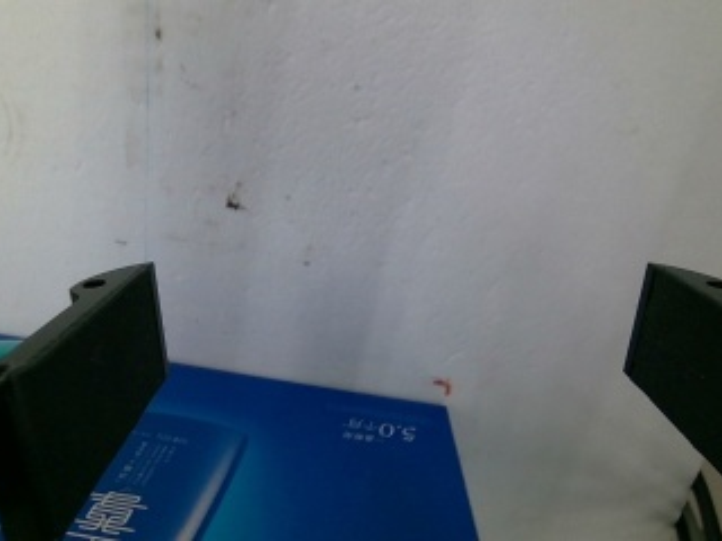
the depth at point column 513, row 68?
Roughly 20.3 cm.
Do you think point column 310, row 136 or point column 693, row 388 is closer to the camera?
Point column 693, row 388 is the nearer one.
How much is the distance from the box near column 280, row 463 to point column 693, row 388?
It's about 14.9 cm.
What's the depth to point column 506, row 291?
Roughly 23.3 cm.
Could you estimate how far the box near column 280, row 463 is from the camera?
About 19.0 cm from the camera.
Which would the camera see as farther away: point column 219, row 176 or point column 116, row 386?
Point column 219, row 176 is further away.
